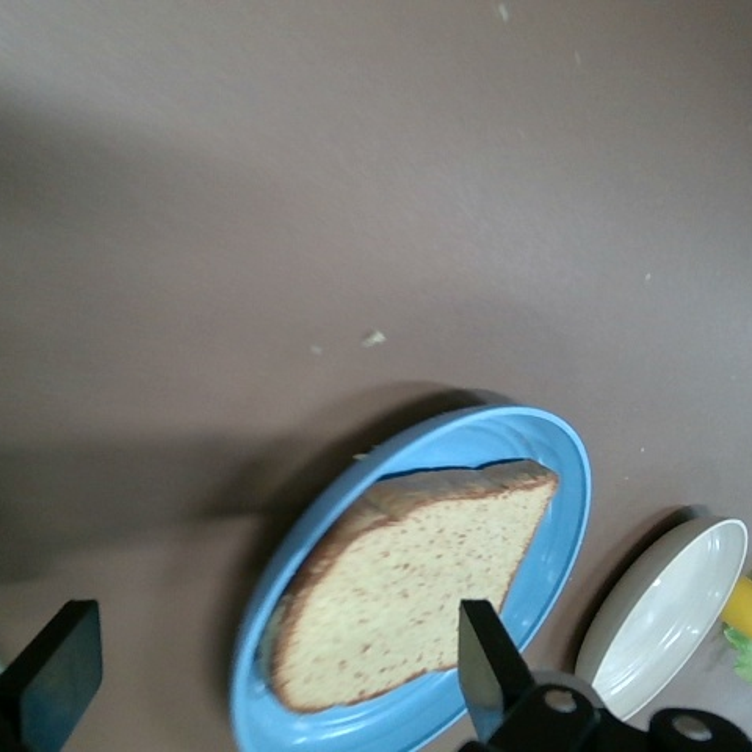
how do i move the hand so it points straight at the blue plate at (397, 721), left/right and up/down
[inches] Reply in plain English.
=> Adjust 2.0 inches to the right and 4.9 inches down.
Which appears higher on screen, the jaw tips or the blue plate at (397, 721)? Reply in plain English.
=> The jaw tips are higher in the image.
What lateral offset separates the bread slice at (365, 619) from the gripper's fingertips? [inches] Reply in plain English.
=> Probably 1.1 inches to the right.
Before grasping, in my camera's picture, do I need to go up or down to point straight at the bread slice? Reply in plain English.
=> The answer is down.
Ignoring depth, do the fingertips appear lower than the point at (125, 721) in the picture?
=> No.
